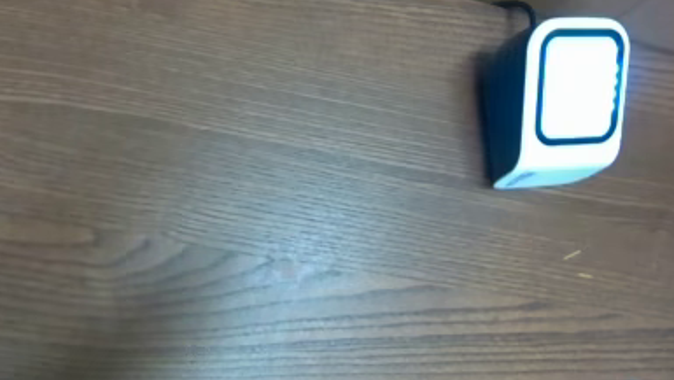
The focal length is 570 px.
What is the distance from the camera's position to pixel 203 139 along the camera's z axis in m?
0.437

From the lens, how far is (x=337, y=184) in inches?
18.12

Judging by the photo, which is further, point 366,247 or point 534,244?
point 534,244

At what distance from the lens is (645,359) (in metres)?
0.510

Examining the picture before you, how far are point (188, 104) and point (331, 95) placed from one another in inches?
4.58

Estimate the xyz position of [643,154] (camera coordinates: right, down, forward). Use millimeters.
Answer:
(283, -32, 546)

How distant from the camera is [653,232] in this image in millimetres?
536

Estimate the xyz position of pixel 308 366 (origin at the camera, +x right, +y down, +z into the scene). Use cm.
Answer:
(-2.2, 13.5, 42.9)

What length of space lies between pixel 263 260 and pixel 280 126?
0.107m

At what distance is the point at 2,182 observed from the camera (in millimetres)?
391

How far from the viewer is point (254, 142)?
0.447m

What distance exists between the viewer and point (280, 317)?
430mm

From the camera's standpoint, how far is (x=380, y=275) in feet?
1.499

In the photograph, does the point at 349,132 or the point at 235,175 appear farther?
the point at 349,132

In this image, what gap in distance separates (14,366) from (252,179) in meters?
0.216

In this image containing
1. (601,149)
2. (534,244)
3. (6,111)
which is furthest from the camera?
(534,244)

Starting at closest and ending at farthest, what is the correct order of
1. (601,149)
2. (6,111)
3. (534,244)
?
(6,111) < (601,149) < (534,244)

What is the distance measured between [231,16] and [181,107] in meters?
0.087

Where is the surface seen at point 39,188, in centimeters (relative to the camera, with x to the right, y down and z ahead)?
(-21.6, -0.1, 39.8)

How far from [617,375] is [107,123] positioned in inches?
18.59

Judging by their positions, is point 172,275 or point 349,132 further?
point 349,132

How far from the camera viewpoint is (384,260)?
1.510ft

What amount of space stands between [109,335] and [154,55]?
21.5cm
